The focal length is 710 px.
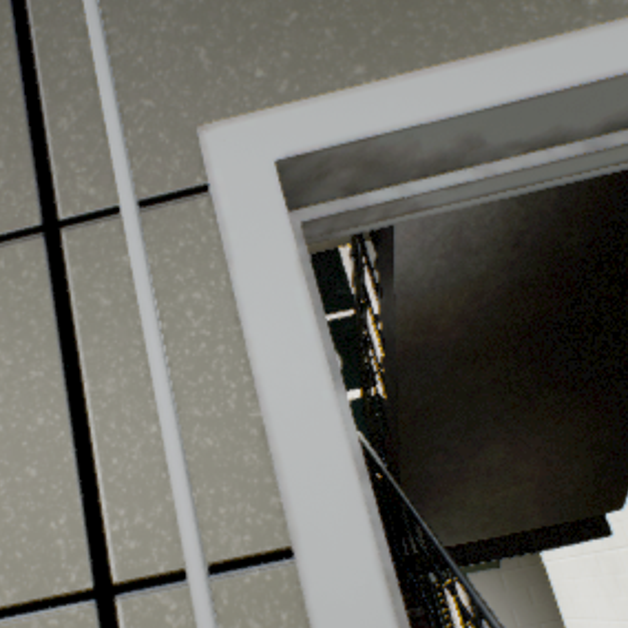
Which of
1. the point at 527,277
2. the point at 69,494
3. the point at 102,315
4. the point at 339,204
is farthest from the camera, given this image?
the point at 527,277

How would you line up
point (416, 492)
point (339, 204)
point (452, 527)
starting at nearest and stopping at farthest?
point (339, 204) < point (416, 492) < point (452, 527)

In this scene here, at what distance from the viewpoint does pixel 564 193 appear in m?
3.43

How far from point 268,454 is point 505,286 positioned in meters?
3.00

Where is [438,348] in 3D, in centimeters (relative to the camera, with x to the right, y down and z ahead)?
(62, 20, 382)

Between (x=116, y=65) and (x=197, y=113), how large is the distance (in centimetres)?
16

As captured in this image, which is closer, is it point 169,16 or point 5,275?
point 5,275

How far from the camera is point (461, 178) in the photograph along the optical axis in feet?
3.60

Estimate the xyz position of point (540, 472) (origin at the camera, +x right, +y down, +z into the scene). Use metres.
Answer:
(1.38, 1.01, 4.64)

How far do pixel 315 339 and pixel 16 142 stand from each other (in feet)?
1.78

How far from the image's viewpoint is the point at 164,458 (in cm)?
84

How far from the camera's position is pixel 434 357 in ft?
12.6

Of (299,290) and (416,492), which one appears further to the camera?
(416,492)

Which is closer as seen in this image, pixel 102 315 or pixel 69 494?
pixel 69 494

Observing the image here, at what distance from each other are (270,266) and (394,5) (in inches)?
18.4

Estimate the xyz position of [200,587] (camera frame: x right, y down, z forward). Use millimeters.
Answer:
(-130, 310, 762)

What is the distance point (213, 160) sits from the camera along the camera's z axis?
0.95m

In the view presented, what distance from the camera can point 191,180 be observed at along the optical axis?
39.0 inches

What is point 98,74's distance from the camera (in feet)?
3.41

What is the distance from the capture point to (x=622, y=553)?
17.1 ft

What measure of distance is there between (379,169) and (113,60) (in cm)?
43

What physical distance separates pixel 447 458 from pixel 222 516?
3.72 meters

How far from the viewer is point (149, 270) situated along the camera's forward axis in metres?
0.92
